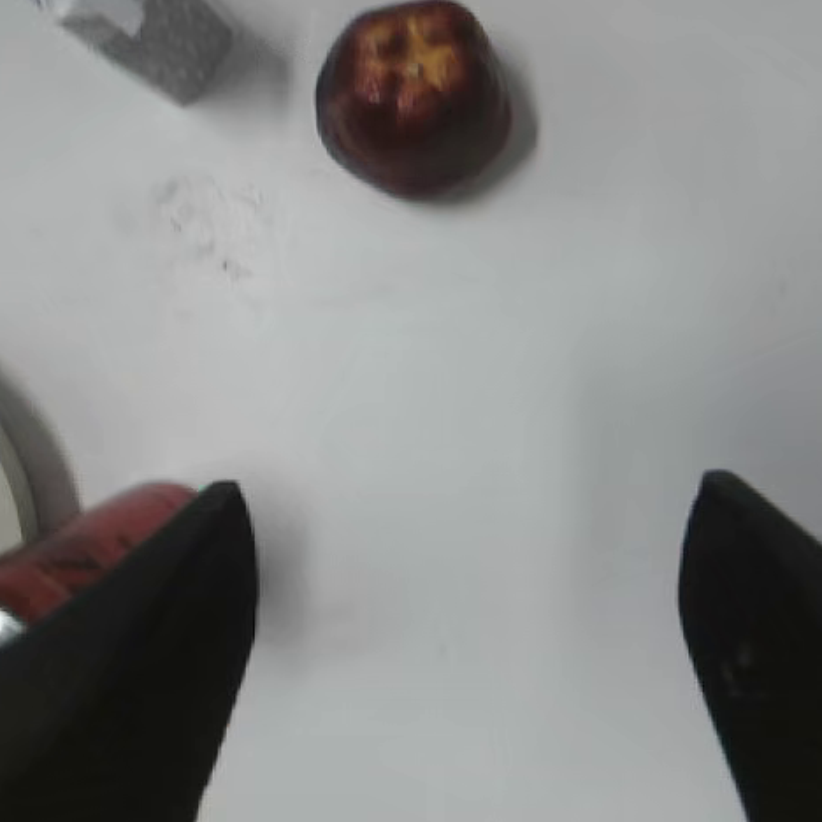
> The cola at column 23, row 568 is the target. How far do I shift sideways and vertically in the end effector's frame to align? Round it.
0.13 meters to the left / 0.09 meters down.
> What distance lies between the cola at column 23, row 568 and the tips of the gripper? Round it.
0.20 meters.
